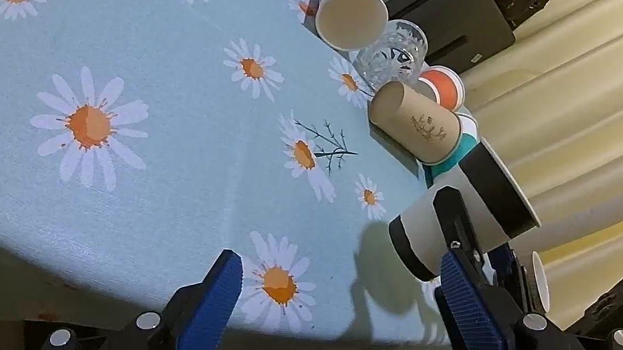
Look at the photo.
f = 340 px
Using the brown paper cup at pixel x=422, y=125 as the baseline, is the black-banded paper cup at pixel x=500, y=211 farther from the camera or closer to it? closer
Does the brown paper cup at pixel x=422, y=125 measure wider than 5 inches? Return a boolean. false
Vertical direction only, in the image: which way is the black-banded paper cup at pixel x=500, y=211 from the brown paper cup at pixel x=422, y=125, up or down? down
